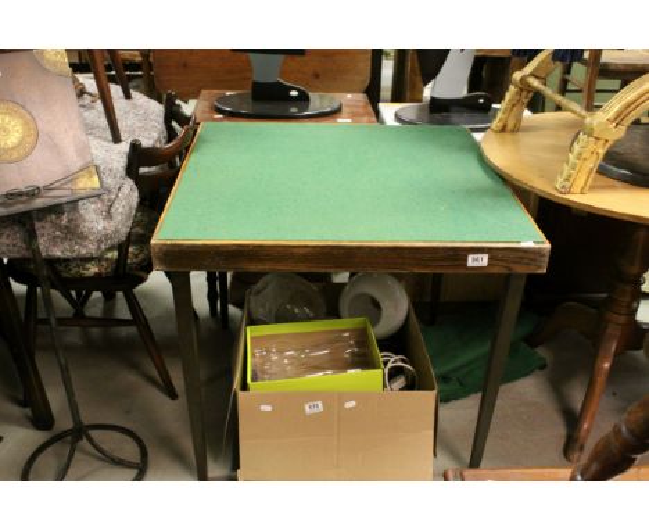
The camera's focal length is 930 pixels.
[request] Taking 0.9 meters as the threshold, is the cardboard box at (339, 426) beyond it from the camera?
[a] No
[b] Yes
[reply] [b]
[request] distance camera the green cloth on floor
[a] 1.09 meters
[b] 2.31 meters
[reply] [b]
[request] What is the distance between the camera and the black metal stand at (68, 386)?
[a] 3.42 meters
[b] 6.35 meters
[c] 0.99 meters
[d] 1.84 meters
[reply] [d]
